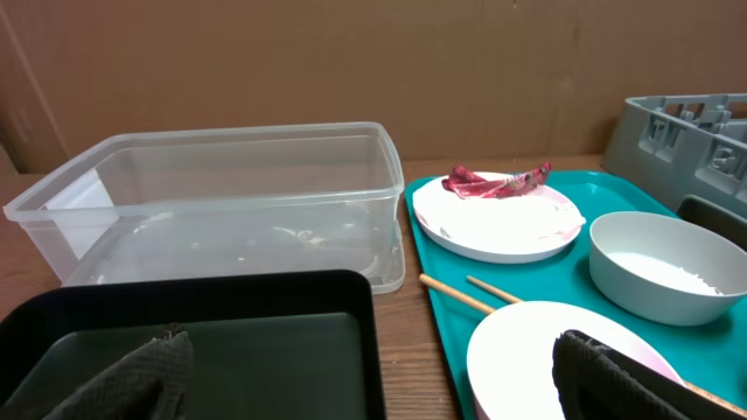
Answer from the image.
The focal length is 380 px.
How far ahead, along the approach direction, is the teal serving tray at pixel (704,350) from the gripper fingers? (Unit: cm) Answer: about 13.9 centimetres
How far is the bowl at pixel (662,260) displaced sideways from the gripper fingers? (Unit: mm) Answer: right 280 millimetres
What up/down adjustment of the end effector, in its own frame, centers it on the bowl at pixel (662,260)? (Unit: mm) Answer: down 132 millimetres
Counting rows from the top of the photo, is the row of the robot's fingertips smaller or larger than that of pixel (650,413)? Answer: smaller
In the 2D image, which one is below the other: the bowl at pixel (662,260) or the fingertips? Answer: the fingertips
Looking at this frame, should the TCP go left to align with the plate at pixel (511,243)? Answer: no
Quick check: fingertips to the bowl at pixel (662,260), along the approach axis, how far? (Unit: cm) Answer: about 23.7 centimetres
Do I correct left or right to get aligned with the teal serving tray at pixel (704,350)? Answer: right
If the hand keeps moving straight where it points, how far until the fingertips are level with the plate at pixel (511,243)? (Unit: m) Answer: about 0.273 metres
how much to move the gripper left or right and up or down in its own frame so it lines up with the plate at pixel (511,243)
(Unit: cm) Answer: right 14.5 centimetres / down 13.4 centimetres
